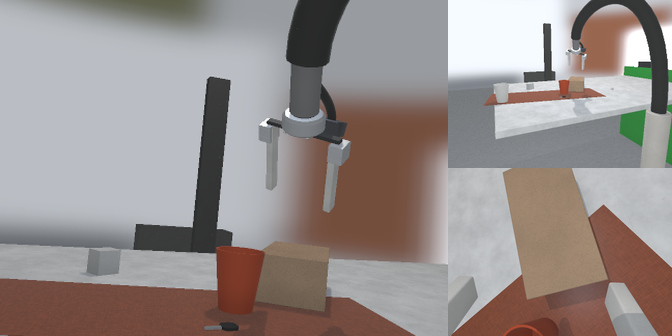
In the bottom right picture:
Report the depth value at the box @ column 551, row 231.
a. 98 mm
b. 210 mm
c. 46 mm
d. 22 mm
b

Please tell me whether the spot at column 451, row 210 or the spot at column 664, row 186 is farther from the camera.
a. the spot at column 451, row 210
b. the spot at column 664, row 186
a

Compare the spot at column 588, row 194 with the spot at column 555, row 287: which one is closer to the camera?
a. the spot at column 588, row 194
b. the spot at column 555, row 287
b

